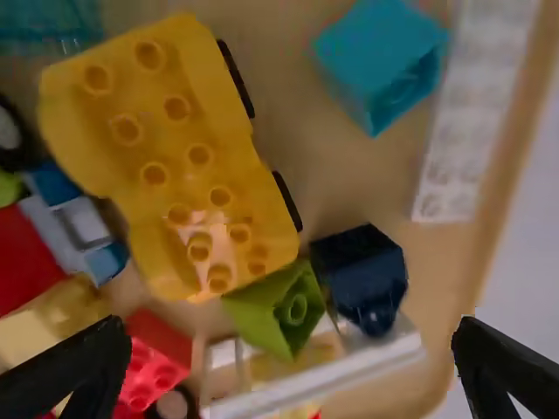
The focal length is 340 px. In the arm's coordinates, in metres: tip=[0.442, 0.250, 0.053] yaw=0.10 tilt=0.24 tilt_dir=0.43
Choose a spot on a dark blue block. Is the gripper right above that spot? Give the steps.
Dark blue block: at (360, 272)
Spot straight below the gripper: (263, 260)
Gap right in the picture ≈ 0.039 m
Gap up in the picture ≈ -0.008 m
Picture right, in the arm's axes = (cos(yaw), sin(yaw)) = (cos(0.10), sin(0.10)) = (0.995, 0.100)
Picture up, in the arm's axes = (-sin(yaw), cos(yaw)) = (-0.100, 0.995)
Move = gap right * picture right + gap up * picture up = 0.039 * (0.995, 0.100) + (-0.008) * (-0.100, 0.995) = (0.040, -0.004) m
New position = tip + move = (0.442, 0.250) + (0.040, -0.004) = (0.482, 0.246) m
Length of the move = sqrt(0.040^2 + (-0.004)^2) = 0.040 m
Lined up (within 0.02 m)? 0.040 >= 0.02, so no
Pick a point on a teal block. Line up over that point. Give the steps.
Teal block: at (383, 61)
Spot straight below the gripper: (263, 260)
Gap right in the picture ≈ 0.045 m
Gap up in the picture ≈ 0.072 m
Picture right, in the arm's axes = (cos(yaw), sin(yaw)) = (cos(0.10), sin(0.10)) = (0.995, 0.100)
Picture up, in the arm's axes = (-sin(yaw), cos(yaw)) = (-0.100, 0.995)
Move = gap right * picture right + gap up * picture up = 0.045 * (0.995, 0.100) + 0.072 * (-0.100, 0.995) = (0.038, 0.076) m
New position = tip + move = (0.442, 0.250) + (0.038, 0.076) = (0.480, 0.326) m
Length of the move = sqrt(0.038^2 + 0.076^2) = 0.085 m
Lined up to begin with (within 0.02 m)? 0.085 >= 0.02, so no
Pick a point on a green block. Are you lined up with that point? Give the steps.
Green block: at (281, 310)
Spot straight below the gripper: (263, 260)
Gap right in the picture ≈ 0.007 m
Gap up in the picture ≈ -0.027 m
Picture right, in the arm's axes = (cos(yaw), sin(yaw)) = (cos(0.10), sin(0.10)) = (0.995, 0.100)
Picture up, in the arm's axes = (-sin(yaw), cos(yaw)) = (-0.100, 0.995)
Move = gap right * picture right + gap up * picture up = 0.007 * (0.995, 0.100) + (-0.027) * (-0.100, 0.995) = (0.010, -0.026) m
New position = tip + move = (0.442, 0.250) + (0.010, -0.026) = (0.452, 0.224) m
Length of the move = sqrt(0.010^2 + (-0.026)^2) = 0.028 m
Lined up (within 0.02 m)? 0.028 >= 0.02, so no
